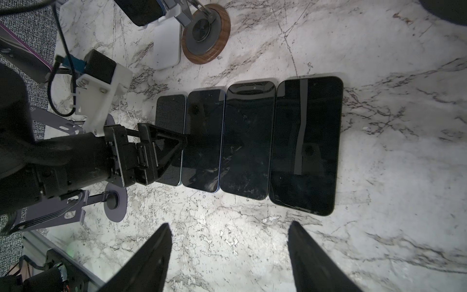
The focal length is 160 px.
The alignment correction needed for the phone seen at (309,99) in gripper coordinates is 9.9cm to the right and 4.0cm up.
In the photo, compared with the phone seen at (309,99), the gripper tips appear lower.
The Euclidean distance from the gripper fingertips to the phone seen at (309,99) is 16.8cm.
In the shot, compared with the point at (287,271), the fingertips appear higher.
